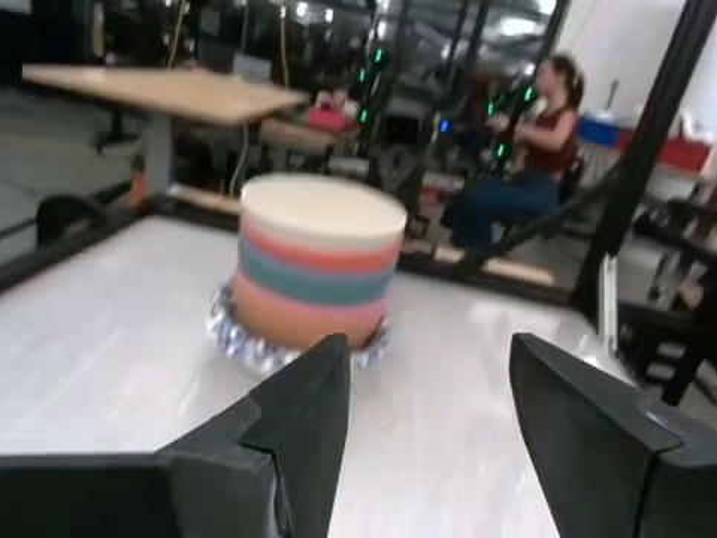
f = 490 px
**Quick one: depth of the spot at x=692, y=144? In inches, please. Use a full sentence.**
Looking through the camera, the spot at x=692, y=144 is about 93.6 inches away.

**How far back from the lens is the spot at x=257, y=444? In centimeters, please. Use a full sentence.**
The distance between the lens and the spot at x=257, y=444 is 6.1 centimeters.

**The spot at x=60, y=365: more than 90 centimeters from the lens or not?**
nope

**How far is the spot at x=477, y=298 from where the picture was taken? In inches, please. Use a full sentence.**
From where the picture was taken, the spot at x=477, y=298 is about 30.4 inches away.

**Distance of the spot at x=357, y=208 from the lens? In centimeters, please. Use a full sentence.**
From the lens, the spot at x=357, y=208 is about 45.4 centimeters away.

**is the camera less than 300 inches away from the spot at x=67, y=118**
yep

